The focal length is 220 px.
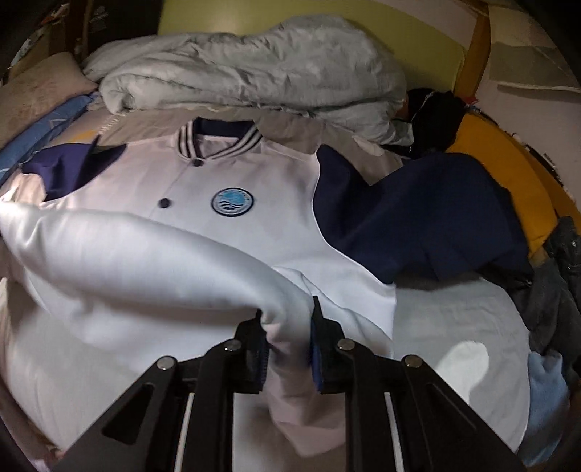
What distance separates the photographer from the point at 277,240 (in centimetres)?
25.1

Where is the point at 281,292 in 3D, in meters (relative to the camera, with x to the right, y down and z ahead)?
(-0.003, 0.022, 0.101)

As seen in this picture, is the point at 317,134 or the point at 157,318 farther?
the point at 317,134

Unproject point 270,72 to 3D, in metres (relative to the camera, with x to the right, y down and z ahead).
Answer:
(-0.051, -0.494, 0.494)

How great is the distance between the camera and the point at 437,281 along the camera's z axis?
252mm

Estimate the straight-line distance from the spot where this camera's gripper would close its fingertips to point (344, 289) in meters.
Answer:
0.10

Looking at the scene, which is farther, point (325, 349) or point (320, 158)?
point (320, 158)

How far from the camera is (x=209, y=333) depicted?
13.4 centimetres

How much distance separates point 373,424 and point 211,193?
31.4 cm

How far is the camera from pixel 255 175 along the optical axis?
13.41 inches

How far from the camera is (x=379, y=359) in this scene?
0.232ft

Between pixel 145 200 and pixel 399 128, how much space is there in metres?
0.66

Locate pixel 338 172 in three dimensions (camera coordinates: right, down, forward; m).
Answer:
(0.075, -0.110, 0.318)

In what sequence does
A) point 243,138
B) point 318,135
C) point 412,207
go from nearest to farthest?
point 412,207
point 243,138
point 318,135

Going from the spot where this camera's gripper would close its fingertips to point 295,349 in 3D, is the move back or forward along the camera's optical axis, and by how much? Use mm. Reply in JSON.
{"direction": "back", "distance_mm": 38}

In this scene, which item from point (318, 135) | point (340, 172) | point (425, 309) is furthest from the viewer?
point (318, 135)

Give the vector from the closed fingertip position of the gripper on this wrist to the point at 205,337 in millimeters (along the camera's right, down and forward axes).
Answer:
(-57, 25, 4)

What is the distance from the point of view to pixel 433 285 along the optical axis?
247 millimetres

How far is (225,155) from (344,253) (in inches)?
10.98

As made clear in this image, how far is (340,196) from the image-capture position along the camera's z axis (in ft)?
0.96

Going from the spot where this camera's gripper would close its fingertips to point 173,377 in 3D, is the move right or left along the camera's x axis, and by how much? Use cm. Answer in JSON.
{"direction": "left", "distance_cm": 3.9}

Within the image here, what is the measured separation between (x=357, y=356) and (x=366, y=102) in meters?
0.64

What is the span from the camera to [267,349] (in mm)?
85

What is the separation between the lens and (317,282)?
223 mm

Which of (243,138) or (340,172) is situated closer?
(340,172)

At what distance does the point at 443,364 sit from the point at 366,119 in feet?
1.89

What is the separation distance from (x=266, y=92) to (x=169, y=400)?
63.5 cm
